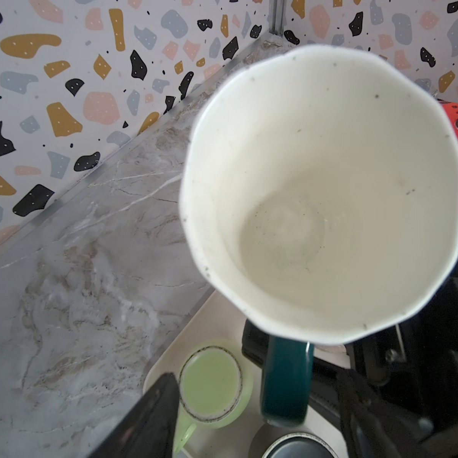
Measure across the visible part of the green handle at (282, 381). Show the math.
Real size ≈ 1.7 cm
Edge pixels: (262, 379), (310, 385)
Size in the image = √((310 - 262)² + (385 - 379)²) = 48 px
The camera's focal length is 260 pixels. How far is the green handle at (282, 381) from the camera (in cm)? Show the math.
Depth = focal length · real size / size in the image = 260 · 1.7 / 48 = 9.2 cm
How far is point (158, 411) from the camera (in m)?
0.076
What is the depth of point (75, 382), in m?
0.315
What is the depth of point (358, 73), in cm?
8.5
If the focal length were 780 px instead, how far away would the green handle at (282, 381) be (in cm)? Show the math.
Depth = focal length · real size / size in the image = 780 · 1.7 / 48 = 27.6 cm
